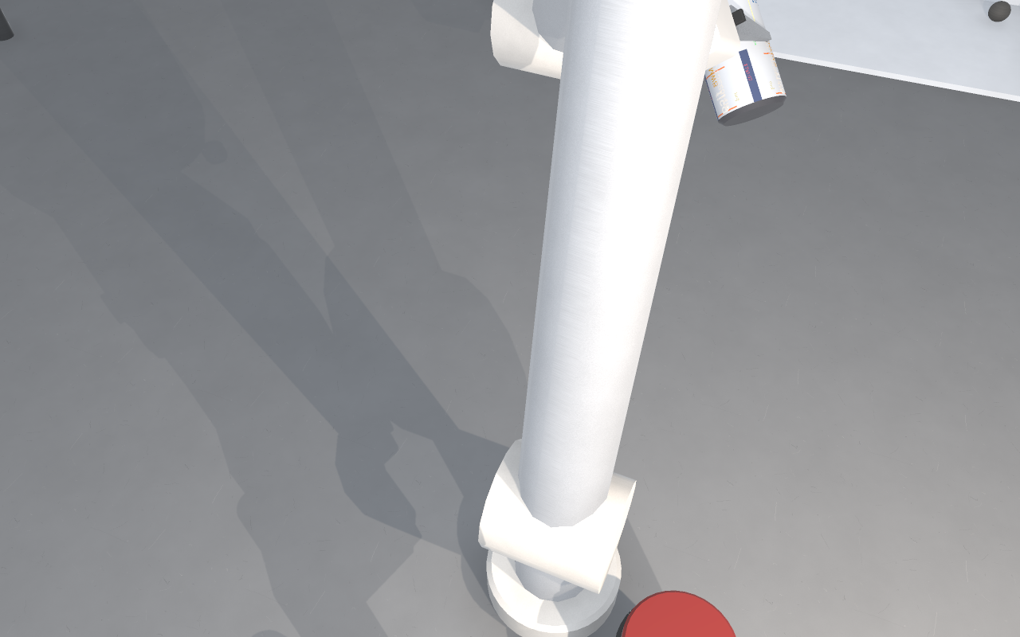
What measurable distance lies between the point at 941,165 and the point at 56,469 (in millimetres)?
1069

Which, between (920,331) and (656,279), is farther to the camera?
(920,331)

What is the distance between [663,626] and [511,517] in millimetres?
121

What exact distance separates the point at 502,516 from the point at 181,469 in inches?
13.90

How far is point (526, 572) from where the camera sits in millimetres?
588

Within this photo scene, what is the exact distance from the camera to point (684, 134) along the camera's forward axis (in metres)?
0.35

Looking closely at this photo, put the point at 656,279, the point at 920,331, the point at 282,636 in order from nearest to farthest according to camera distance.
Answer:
the point at 656,279, the point at 282,636, the point at 920,331

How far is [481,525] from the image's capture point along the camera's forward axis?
21.24 inches

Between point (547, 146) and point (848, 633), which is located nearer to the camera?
point (848, 633)

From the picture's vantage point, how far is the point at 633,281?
39.2cm

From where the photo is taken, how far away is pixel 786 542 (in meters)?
0.68

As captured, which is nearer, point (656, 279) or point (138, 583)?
point (656, 279)

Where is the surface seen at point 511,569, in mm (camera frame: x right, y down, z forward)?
(1, 199, 624)

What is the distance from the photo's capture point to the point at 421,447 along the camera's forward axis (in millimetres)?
739

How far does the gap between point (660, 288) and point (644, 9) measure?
0.58 metres

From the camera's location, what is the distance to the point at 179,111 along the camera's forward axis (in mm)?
1096

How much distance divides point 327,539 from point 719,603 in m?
0.33

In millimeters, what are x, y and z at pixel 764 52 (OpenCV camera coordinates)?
(238, -249, 734)

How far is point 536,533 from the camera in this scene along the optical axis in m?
0.53

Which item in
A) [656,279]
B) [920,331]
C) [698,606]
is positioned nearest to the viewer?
[656,279]

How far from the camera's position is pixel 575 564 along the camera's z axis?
52.3 cm

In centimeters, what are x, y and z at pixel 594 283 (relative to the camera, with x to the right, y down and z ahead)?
(4.2, -1.8, 39.0)

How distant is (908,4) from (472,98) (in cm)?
74.0
